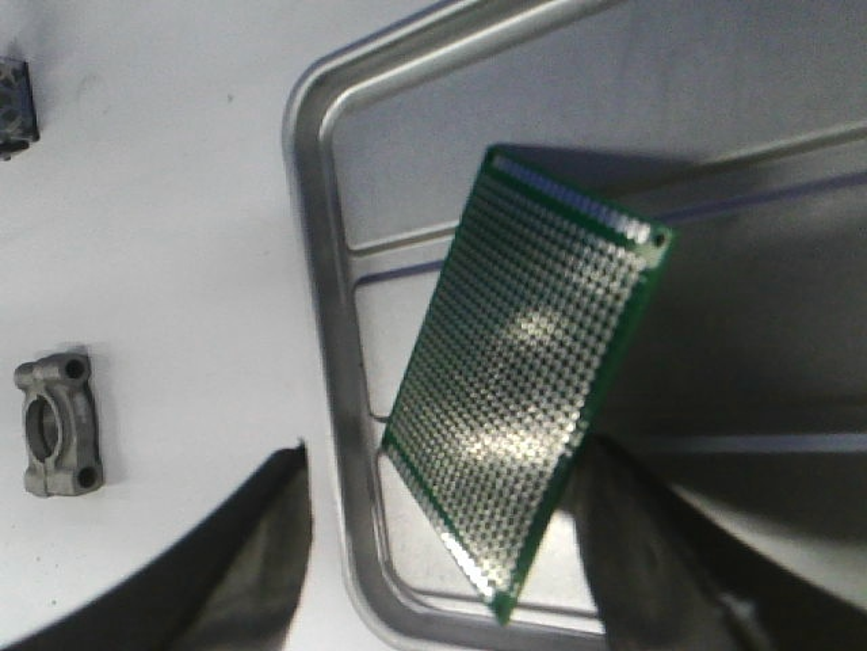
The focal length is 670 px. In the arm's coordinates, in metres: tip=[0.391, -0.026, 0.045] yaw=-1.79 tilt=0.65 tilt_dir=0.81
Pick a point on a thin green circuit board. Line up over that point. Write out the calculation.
Thin green circuit board: at (549, 274)
Spot straight below the gripper: (446, 493)
Error right in the image ≈ 0.013 m
Error up in the image ≈ 0.038 m
Image right, in the arm's axes = (cos(yaw), sin(yaw)) = (cos(-1.79), sin(-1.79)) = (-0.217, -0.976)
Image up, in the arm's axes = (-sin(yaw), cos(yaw)) = (0.976, -0.217)
Move = error right · image right + error up · image up = 0.013 · (-0.217, -0.976) + 0.038 · (0.976, -0.217) = (0.034, -0.021) m
New position = tip + move = (0.391, -0.026) + (0.034, -0.021) = (0.425, -0.047) m
Length of the move = √(0.034² + (-0.021)²) = 0.040 m
Lined up to begin with (within 0.02 m)? 0.040 ≥ 0.02, so no
